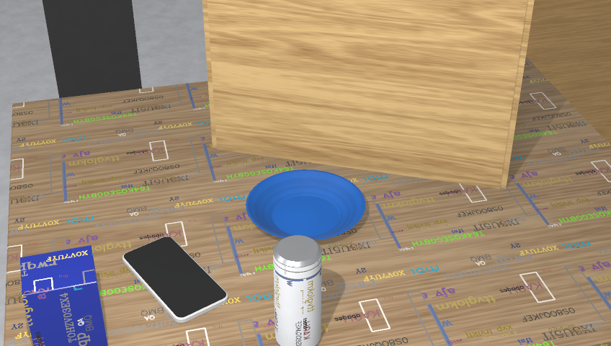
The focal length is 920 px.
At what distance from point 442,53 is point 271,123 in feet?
0.912

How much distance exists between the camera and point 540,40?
2007mm

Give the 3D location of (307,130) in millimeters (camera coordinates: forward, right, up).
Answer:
(1342, 3, 61)

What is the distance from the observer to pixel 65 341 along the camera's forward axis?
3.337ft

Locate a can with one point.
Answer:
(297, 291)

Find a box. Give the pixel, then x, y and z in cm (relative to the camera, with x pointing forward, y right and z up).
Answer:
(63,298), at (98.4, -25.9, -13.4)

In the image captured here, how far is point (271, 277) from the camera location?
1158mm

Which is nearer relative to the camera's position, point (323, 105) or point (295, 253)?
point (295, 253)

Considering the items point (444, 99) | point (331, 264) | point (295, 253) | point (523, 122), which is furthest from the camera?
point (523, 122)

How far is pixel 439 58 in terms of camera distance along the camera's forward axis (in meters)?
1.225

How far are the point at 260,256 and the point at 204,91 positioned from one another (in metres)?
0.449

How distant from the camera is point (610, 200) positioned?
1292 mm

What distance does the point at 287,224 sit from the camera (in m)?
1.241

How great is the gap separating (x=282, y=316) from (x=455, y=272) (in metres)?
0.260

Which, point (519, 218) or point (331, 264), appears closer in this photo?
point (331, 264)

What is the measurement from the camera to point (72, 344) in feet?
3.354

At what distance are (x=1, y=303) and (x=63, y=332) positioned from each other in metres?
1.533

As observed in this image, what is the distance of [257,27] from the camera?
126.7 centimetres

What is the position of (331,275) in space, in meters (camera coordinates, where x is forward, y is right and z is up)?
(1.161, 0.032, -0.130)

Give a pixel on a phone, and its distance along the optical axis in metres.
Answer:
(175, 279), 1.143 metres

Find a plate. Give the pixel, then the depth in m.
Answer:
(305,204), 1.279 m
